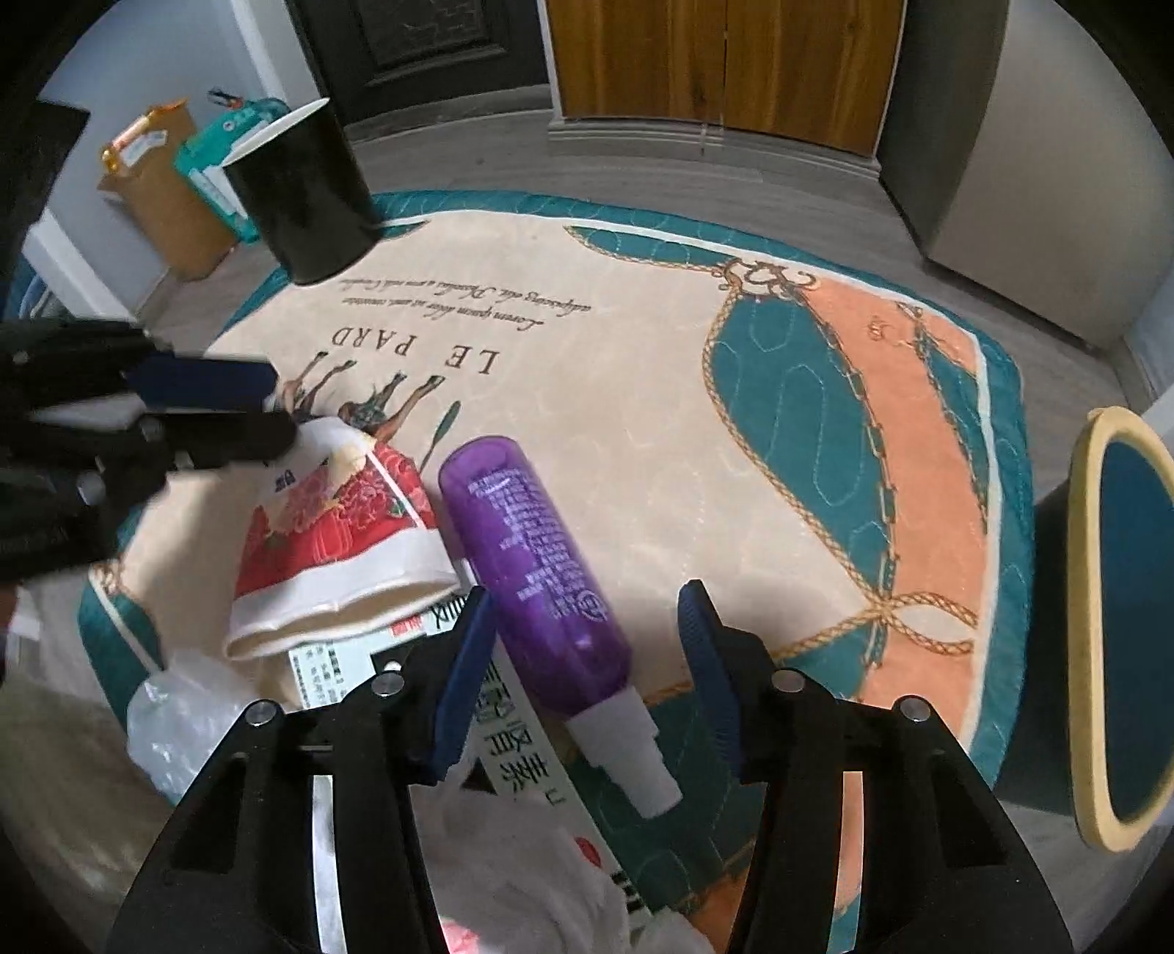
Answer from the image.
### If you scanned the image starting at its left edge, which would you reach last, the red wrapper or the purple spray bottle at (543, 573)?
The purple spray bottle

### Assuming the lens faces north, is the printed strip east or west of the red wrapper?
East

